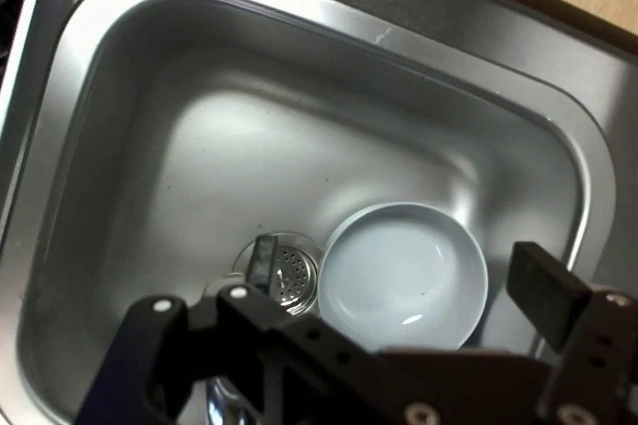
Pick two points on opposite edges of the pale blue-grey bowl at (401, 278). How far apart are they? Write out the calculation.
Physical size ≈ 17.6 cm
Edge pixels: (319, 276), (487, 276)
Size in pixels = 487 - 319 = 168 px
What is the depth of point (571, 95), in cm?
36.1
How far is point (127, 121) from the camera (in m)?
0.402
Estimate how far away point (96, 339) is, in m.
0.432
